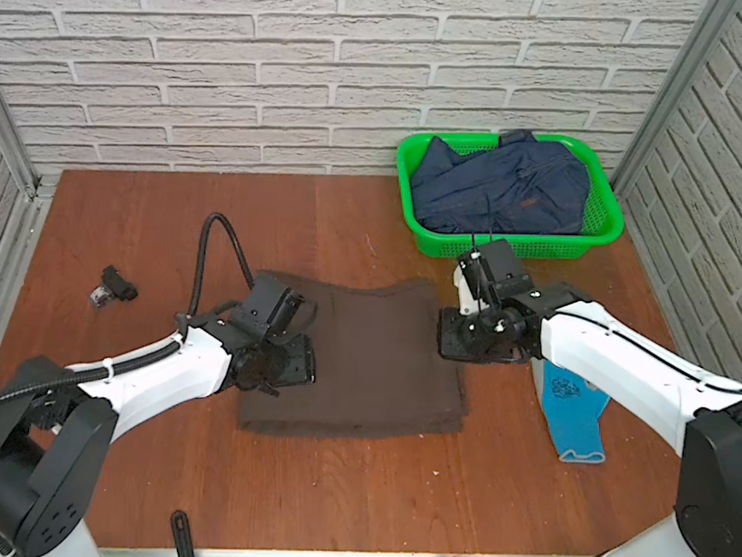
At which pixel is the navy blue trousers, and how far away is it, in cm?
(525, 186), 112.9 cm
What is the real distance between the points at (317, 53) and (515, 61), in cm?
35.1
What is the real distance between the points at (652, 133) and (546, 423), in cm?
60.7
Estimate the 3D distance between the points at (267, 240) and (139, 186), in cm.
30.1
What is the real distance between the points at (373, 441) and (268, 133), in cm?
60.0
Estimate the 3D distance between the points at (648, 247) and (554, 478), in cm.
57.1
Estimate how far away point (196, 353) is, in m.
0.61
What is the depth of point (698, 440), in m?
0.46
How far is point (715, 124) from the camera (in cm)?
101.6
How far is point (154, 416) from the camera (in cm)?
57.7
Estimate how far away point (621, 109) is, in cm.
116.2
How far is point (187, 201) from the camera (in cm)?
122.5
